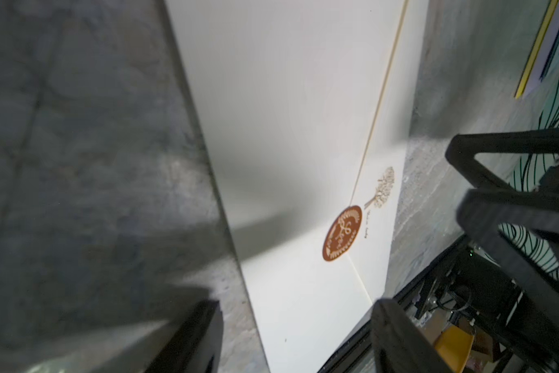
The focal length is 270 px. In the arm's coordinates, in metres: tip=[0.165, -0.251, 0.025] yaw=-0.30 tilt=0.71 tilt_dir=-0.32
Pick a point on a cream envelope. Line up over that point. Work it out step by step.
Cream envelope: pixel (298, 35)
Going straight down, the gripper lands at: (260, 269)
Error right in the image ≈ 0.018 m
Error up in the image ≈ 0.080 m
Image right, in the arm's axes = (cos(yaw), sin(yaw)) = (cos(-0.30), sin(-0.30)) = (0.955, -0.296)
Image up, in the arm's axes = (-sin(yaw), cos(yaw)) = (0.296, 0.955)
Move = error right × image right + error up × image up = 0.018 × (0.955, -0.296) + 0.080 × (0.296, 0.955) = (0.041, 0.071) m
New position = tip + move = (0.165, -0.251) + (0.041, 0.071) = (0.206, -0.180) m
Distance to move = √(0.041² + 0.071²) = 0.082 m
Lined up to begin with (within 0.02 m)? 0.082 ≥ 0.02, so no
